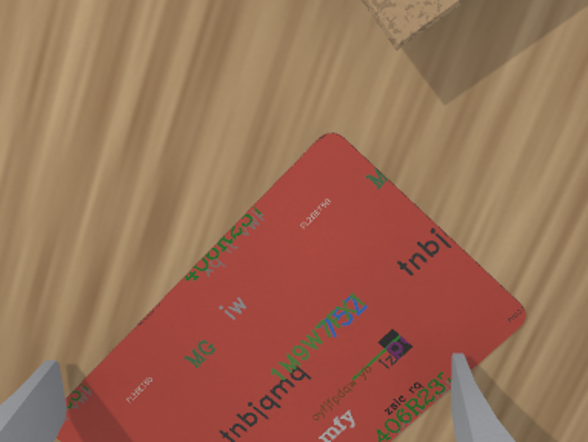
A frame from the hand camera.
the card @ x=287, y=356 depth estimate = 16.5 centimeters
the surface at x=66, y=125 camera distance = 15.4 centimeters
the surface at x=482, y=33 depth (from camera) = 14.3 centimeters
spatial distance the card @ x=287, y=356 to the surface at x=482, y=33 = 7.2 centimeters
